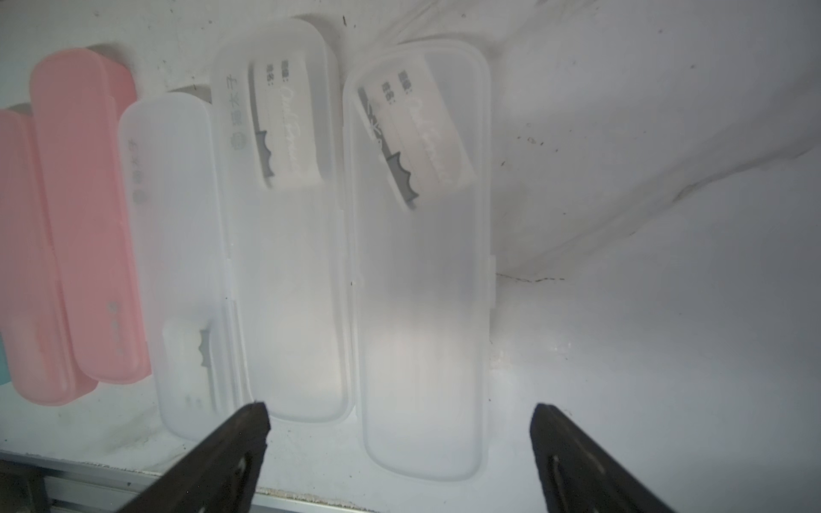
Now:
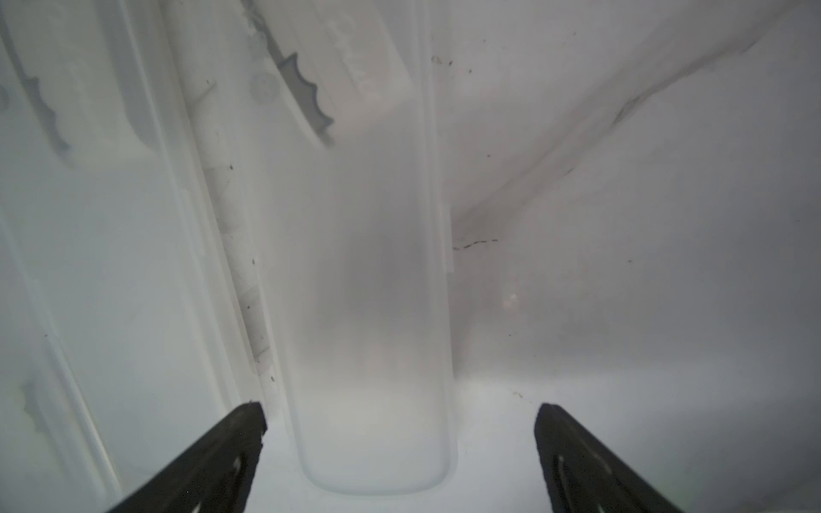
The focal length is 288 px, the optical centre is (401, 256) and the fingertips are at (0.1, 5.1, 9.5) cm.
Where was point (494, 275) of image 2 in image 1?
[555, 307]
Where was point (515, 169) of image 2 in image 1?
[585, 226]
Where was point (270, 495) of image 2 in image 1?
[346, 456]
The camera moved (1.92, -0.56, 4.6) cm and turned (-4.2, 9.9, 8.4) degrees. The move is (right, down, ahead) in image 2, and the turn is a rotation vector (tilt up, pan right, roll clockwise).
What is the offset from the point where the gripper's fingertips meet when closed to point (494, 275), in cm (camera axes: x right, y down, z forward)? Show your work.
In image 1: (555, 307)
Lens distortion: small, but non-square pixels can throw off triangulation
Depth by eye ~ 12.1 cm
Right of the camera = (x - centre x) * depth / focal length = (494 - 401) * 12.1 / 288 = 3.9 cm
Down from the camera = (y - centre y) * depth / focal length = (275 - 256) * 12.1 / 288 = 0.8 cm
Offset = (right, down, depth) - fingertips = (3.9, 0.8, 12.1) - (0.1, 5.1, 9.5) = (3.8, -4.3, 2.6) cm
Would the fingertips close on that exact spot? no
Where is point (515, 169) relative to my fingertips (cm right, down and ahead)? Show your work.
In image 1: (585, 226)
Lens distortion: small, but non-square pixels can throw off triangulation
Depth by eye ~ 11.1 cm
Right of the camera ~ 4.4 cm
Down from the camera ~ -3.1 cm
Offset = (right, down, depth) - fingertips = (4.4, -3.1, 11.1) - (0.1, 5.1, 9.5) = (4.3, -8.2, 1.6) cm
Would the fingertips close on that exact spot? no
